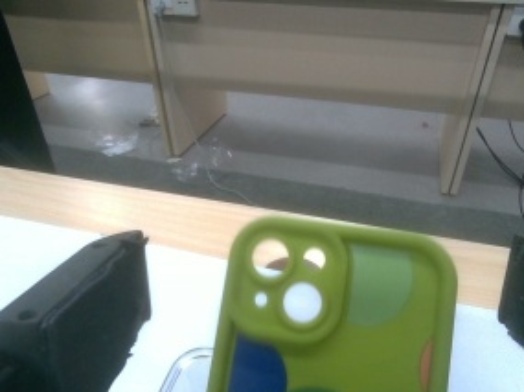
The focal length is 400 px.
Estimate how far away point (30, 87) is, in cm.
231.9
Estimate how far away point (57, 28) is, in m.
1.566
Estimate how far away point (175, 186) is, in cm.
158.3
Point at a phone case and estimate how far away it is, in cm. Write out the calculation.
Location: (333, 348)
Edges: (220, 327), (449, 348)
Size in the image = √((449 − 220)² + (348 − 327)²) = 230 px
Physical size ≈ 7.8 cm
Distance from the camera = focal length × physical size / size in the image = 400 × 7.8 / 230 = 13.6 cm
